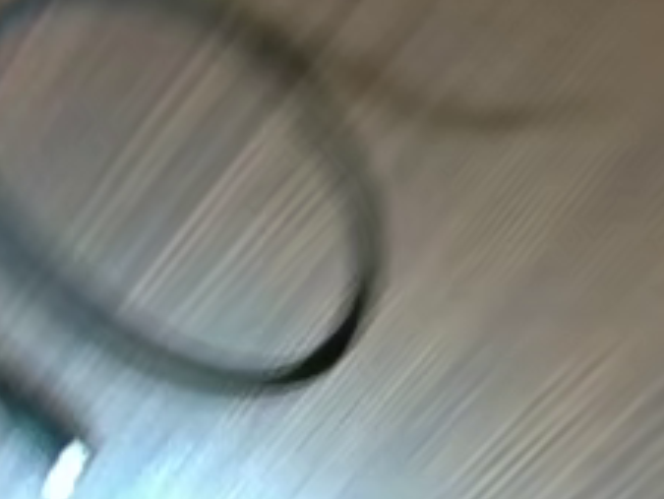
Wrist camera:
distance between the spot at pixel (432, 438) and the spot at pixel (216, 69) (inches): 5.0
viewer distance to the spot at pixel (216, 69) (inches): 11.2
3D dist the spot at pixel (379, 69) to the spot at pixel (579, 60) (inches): 2.2
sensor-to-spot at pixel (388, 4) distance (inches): 10.5
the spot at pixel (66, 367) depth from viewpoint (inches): 12.7
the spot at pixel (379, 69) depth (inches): 10.6
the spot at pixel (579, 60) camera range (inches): 9.9
